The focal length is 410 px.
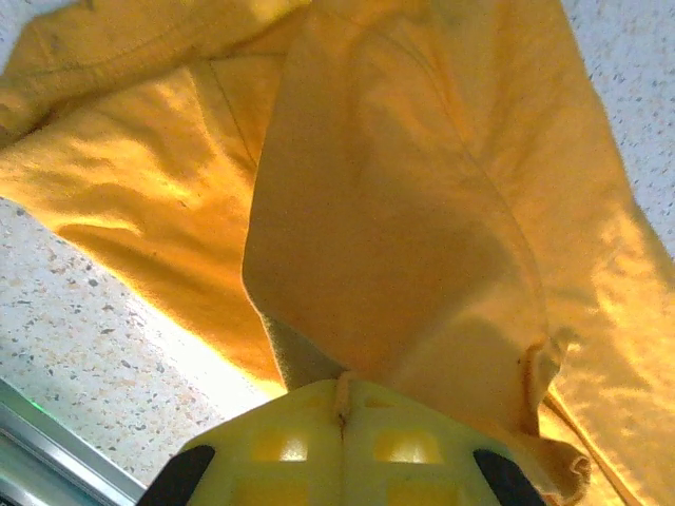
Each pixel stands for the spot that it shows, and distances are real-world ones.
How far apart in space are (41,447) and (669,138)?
0.357m

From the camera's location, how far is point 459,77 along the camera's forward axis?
0.185m

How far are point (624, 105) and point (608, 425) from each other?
0.191 meters

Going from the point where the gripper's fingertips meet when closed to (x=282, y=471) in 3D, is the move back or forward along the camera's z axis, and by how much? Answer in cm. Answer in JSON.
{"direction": "back", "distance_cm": 3.5}

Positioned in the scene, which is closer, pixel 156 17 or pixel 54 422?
pixel 156 17

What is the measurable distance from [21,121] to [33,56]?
0.078ft

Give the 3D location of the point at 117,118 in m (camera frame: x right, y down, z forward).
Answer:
(-0.079, -0.048, 0.146)

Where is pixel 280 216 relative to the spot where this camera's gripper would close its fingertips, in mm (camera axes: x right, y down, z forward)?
(-24, -49, 72)

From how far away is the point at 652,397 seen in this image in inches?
10.29

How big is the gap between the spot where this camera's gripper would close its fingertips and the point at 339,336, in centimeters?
7.7

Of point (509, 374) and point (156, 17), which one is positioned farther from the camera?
point (509, 374)

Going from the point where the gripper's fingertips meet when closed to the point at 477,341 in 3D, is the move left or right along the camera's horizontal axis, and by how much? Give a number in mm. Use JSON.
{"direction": "right", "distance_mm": 65}

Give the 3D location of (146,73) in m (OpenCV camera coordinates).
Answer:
(-0.073, -0.068, 0.154)

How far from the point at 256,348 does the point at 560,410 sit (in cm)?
18.5

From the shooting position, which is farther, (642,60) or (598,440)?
(598,440)

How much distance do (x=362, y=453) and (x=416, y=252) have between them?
0.440ft

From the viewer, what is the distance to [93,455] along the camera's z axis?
0.649ft

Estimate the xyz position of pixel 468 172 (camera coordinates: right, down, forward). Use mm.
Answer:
(62, -38, 195)

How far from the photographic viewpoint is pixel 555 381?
231 mm

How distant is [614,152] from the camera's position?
0.211 meters

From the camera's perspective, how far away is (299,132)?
16.7cm

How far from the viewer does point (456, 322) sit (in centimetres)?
18.7

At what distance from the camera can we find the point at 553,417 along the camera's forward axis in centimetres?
24.6

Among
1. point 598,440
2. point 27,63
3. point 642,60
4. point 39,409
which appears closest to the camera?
point 27,63

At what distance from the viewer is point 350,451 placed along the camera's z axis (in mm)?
62

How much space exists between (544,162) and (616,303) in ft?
0.319

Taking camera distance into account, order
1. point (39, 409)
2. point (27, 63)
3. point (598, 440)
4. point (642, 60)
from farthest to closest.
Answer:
point (598, 440), point (642, 60), point (39, 409), point (27, 63)
